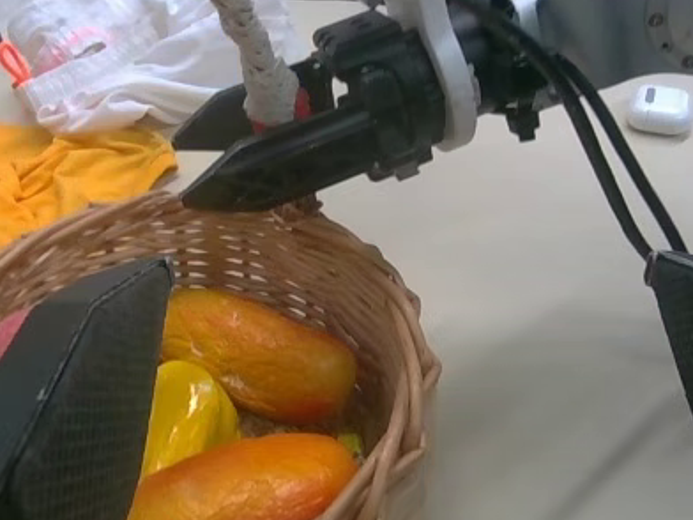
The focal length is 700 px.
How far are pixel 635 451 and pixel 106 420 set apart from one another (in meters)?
0.30

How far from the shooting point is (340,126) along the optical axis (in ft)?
0.80

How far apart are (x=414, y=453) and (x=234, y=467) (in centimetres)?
5.9

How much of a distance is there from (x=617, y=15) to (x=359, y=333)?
166 mm

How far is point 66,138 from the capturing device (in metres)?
0.56

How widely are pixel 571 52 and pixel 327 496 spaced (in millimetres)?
184

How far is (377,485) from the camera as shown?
0.695 feet

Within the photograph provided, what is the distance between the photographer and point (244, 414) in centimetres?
33.4

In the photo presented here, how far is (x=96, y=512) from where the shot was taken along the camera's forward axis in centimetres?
7.1

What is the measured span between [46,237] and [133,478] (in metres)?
0.23

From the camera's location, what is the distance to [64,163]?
0.53m

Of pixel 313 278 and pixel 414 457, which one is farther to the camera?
pixel 313 278

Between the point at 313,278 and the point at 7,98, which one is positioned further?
the point at 7,98

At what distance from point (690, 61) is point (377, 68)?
12.7 cm

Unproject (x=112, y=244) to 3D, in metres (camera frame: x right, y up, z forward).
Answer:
(-0.106, 0.007, 0.312)

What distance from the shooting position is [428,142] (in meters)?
0.25

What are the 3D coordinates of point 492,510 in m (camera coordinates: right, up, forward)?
(0.063, -0.108, 0.306)

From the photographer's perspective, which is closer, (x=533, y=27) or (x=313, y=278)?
(x=533, y=27)

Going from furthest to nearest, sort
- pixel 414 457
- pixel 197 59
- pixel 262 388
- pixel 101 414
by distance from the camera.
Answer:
pixel 197 59
pixel 262 388
pixel 414 457
pixel 101 414

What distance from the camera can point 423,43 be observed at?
24.4 centimetres

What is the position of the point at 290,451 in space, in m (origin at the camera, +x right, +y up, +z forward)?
(-0.019, -0.065, 0.238)

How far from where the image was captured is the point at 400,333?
0.852 ft

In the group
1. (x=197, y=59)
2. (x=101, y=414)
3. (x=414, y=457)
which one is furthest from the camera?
(x=197, y=59)
